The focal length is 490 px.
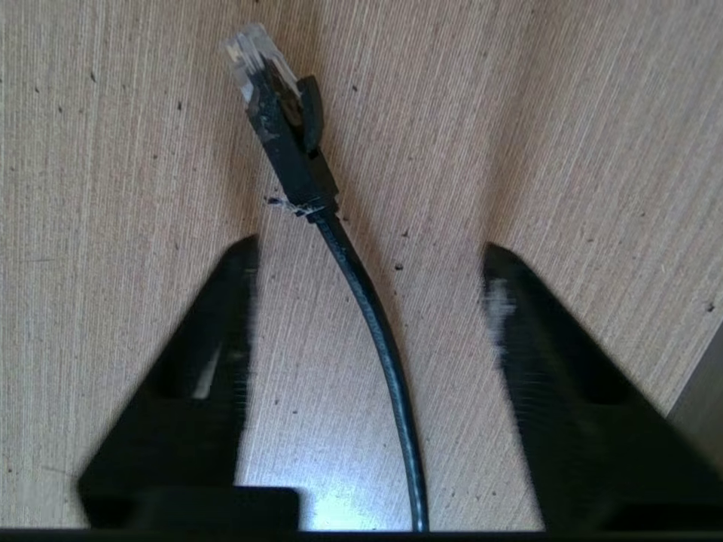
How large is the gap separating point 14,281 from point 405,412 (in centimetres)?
11.1

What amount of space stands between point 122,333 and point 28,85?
65mm

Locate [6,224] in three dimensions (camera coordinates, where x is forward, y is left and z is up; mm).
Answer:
(117, 89, 12)

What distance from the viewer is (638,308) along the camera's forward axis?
146mm

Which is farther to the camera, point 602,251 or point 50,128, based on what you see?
point 602,251

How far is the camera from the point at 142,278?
12.6cm

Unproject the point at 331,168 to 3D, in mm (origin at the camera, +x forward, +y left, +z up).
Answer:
(121, 8, 25)

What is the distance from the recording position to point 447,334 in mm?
143

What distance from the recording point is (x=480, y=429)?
158 mm

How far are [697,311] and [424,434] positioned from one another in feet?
0.286

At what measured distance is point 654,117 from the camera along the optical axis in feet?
0.410

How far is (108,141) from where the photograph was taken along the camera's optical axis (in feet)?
0.368

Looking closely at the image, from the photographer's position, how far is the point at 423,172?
0.406ft

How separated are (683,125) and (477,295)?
0.213ft

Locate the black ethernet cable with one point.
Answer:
(376, 324)

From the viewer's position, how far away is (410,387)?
14.8 centimetres
